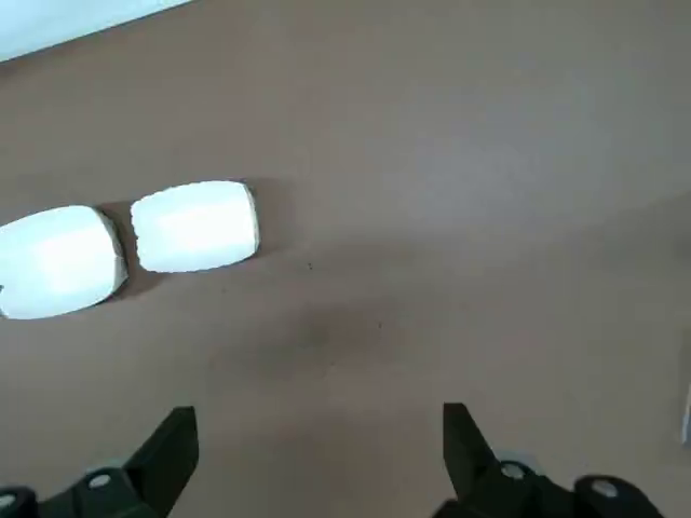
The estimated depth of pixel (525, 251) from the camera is 42.5 centimetres.
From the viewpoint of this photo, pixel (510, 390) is 44.2 centimetres away.
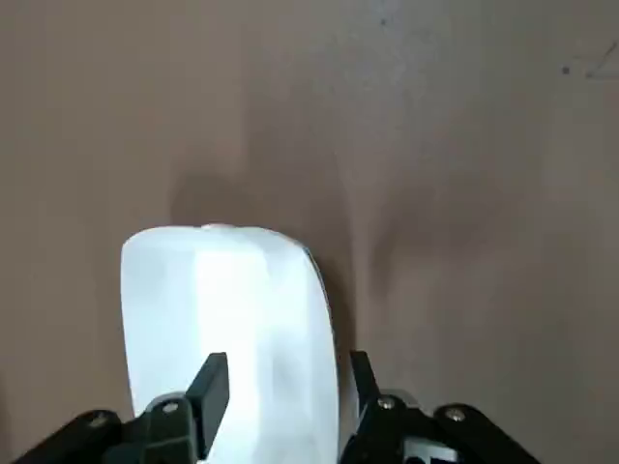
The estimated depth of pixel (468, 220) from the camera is 17.7 centimetres.
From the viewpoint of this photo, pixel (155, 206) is 22.3 centimetres away.
